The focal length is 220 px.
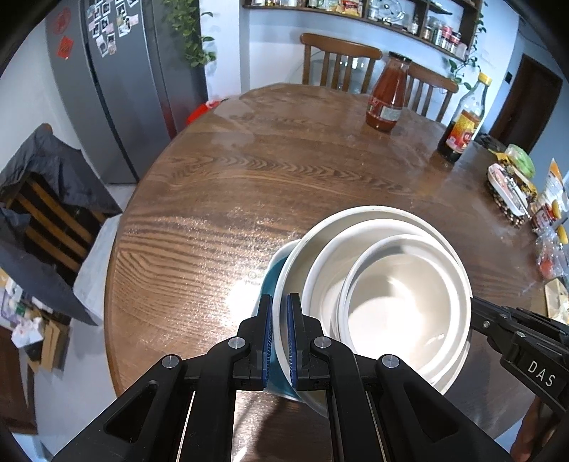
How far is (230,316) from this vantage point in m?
0.198

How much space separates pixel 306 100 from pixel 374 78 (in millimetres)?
1030

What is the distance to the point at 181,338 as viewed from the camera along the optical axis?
181mm

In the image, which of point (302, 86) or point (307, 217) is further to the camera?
point (302, 86)

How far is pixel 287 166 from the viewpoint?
0.309 meters

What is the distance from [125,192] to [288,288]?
5.428ft

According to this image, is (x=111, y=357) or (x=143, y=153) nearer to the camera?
(x=111, y=357)

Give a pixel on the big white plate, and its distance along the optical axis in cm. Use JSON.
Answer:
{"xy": [356, 217], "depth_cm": 13.5}

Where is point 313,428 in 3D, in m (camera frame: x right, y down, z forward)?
(0.028, 0.169, 0.144)

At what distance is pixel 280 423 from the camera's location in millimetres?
146

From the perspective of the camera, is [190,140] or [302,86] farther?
[302,86]

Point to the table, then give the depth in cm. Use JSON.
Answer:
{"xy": [249, 184], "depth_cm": 28.6}

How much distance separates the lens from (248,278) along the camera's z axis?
0.218 meters

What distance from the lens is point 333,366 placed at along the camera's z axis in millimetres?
64

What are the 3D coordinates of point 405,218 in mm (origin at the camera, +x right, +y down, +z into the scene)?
(85, -17, 134)

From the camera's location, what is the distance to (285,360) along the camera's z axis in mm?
98

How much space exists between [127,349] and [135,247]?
12.3 cm

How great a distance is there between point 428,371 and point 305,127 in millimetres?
409

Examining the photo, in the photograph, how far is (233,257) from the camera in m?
0.230
